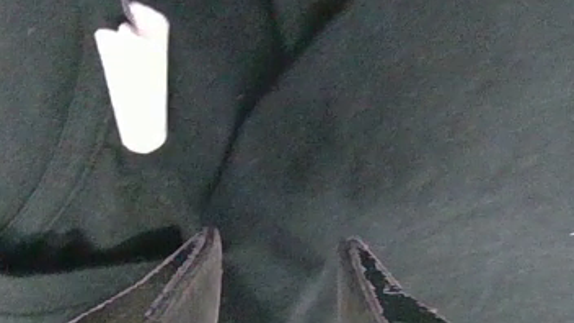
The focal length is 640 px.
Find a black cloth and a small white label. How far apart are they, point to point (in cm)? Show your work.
Black cloth: at (499, 26), depth ≈ 13.7 cm
Small white label: at (134, 54), depth ≈ 13.0 cm
Gap in the image plane ≈ 7.7 cm
Depth gap = 13.7 - 13.0 = 0.7 cm
Straight-line distance = √(gap in the image plane² + depth gap²) = √(7.7² + 0.7²) = 7.7 cm
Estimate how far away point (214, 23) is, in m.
0.128
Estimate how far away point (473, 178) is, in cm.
16.9
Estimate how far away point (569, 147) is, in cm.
16.5
